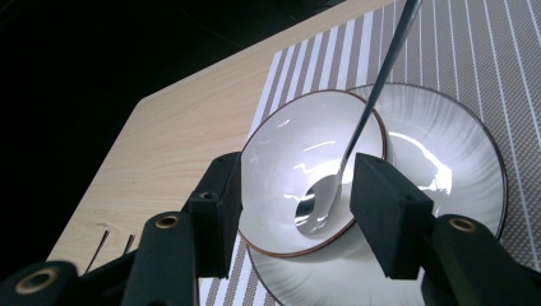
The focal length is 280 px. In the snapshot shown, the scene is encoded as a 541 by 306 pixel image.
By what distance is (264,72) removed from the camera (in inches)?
16.35

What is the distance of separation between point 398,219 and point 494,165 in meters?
0.130

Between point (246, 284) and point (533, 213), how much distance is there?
0.677 ft

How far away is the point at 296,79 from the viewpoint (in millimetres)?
354

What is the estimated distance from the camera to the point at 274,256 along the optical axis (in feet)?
0.502

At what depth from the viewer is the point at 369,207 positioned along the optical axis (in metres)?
0.087

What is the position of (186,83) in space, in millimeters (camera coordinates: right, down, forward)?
(-179, -149, 597)

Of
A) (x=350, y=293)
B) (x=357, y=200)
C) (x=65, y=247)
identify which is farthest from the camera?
(x=65, y=247)

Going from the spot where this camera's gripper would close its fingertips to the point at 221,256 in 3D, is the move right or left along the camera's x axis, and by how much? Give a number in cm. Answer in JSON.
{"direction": "left", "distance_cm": 2.2}

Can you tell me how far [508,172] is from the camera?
0.170m

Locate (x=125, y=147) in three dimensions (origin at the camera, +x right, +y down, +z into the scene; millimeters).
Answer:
(-330, -13, 631)

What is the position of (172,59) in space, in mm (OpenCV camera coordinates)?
(-524, -505, 1491)

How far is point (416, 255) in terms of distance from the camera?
71 millimetres

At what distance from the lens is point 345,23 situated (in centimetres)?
35.2

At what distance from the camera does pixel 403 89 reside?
208 millimetres

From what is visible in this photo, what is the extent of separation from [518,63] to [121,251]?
0.492 metres

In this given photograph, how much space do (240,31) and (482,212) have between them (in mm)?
1628

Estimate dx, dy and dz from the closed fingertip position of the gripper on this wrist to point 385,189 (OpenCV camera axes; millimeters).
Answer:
(23, 4, -36)

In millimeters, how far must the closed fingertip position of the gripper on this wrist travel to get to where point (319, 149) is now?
104

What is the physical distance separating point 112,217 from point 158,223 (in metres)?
0.489

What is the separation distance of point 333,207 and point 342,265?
4.4 cm

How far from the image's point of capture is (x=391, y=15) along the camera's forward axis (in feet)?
1.007

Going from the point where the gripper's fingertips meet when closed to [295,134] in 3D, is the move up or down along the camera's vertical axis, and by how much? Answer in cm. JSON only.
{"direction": "up", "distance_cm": 2.1}

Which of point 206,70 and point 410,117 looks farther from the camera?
point 206,70

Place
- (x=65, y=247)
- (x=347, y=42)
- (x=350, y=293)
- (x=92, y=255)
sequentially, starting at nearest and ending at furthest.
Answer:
(x=350, y=293)
(x=347, y=42)
(x=92, y=255)
(x=65, y=247)

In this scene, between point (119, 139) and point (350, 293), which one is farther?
point (119, 139)
